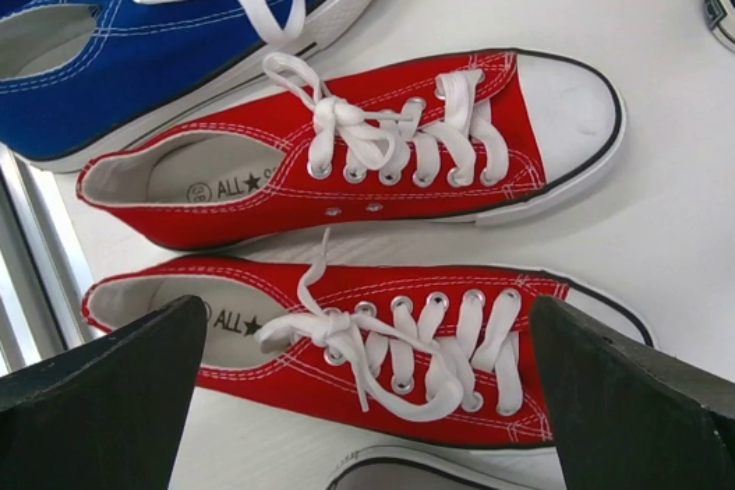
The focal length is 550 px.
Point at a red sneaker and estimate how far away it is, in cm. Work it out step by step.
Pixel: (483, 137)
Opposite edges: (91, 163), (622, 118)
Apparent size = sqrt((622 - 91)^2 + (163 - 118)^2) = 533 px
True size ≈ 23.6 cm
Distance = focal length * true size / apparent size = 550 * 23.6 / 533 = 24.4 cm
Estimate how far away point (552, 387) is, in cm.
13.2
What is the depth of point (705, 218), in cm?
28.6
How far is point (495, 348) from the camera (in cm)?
23.4
